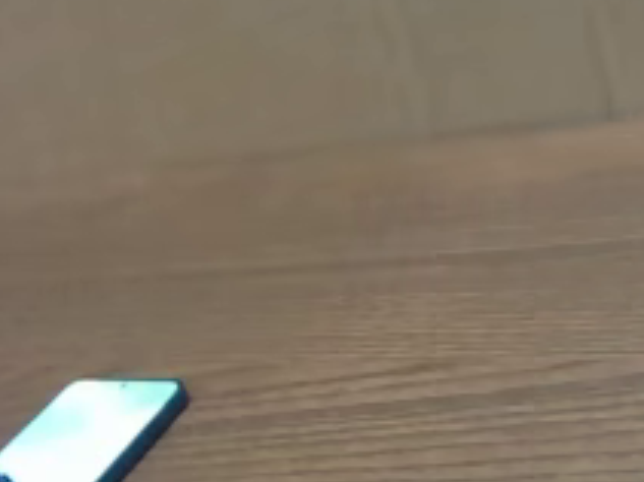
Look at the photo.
Query: Distance of the point at (35, 446) from the lens?
Result: 500 mm.
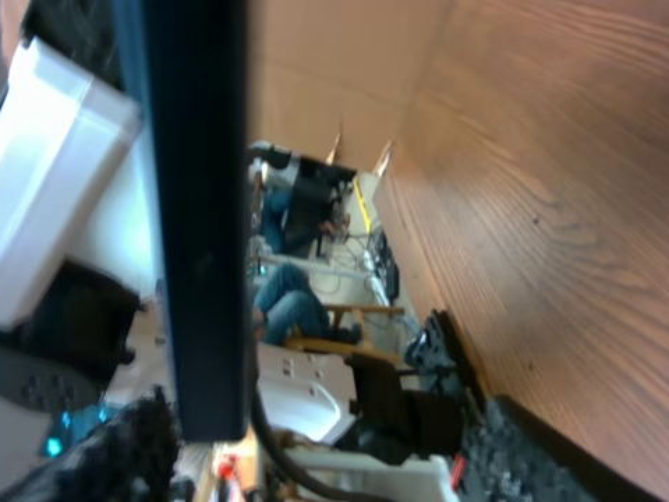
Query: Distance of the point at (353, 343) from the lens?
Result: 2186 mm.
